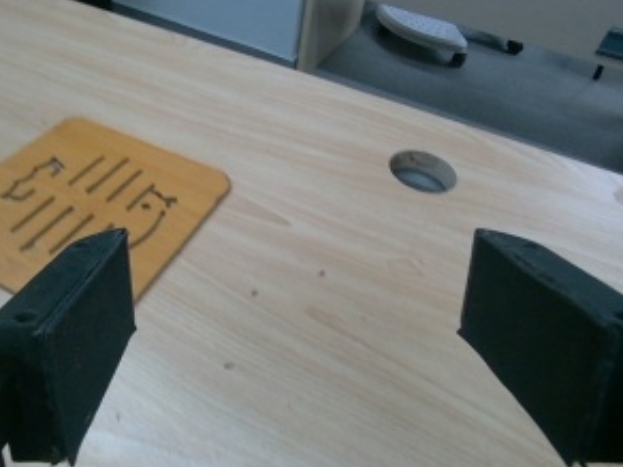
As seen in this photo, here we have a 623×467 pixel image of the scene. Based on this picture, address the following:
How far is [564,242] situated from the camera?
0.321 meters

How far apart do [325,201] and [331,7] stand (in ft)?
4.883

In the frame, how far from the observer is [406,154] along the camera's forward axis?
0.363 metres

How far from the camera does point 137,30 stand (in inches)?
17.34

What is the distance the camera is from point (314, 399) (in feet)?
0.704

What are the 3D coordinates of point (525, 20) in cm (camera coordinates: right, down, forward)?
(54.8, -55.2, 125.1)

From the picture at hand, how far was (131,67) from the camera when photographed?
0.392 meters

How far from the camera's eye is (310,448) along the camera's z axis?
19.9 cm

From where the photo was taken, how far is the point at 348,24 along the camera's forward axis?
6.061 ft

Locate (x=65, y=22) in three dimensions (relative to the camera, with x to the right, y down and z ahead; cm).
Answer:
(-24.6, -21.2, 43.3)

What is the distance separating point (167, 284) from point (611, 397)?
0.689 feet

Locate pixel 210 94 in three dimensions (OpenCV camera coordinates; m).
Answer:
(-0.085, -0.117, 0.380)

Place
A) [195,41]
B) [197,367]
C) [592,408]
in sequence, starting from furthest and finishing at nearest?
[195,41], [197,367], [592,408]

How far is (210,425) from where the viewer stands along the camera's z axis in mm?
197

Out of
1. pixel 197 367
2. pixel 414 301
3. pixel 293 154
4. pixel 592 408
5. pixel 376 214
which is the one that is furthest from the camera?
pixel 293 154

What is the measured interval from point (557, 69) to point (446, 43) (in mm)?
507

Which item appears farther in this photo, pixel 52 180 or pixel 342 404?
pixel 52 180

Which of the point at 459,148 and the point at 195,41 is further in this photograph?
the point at 195,41

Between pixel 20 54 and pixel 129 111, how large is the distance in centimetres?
13.7

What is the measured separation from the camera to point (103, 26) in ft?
1.435

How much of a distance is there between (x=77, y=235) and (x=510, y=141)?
1.114 feet

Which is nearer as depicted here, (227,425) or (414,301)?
(227,425)
